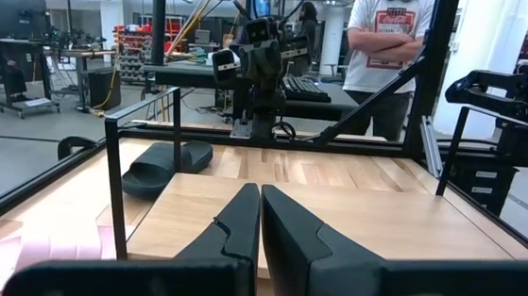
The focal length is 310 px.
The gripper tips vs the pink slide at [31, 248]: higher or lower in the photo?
higher
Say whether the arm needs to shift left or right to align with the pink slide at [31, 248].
left
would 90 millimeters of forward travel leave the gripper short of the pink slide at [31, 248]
yes
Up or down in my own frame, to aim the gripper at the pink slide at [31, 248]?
down
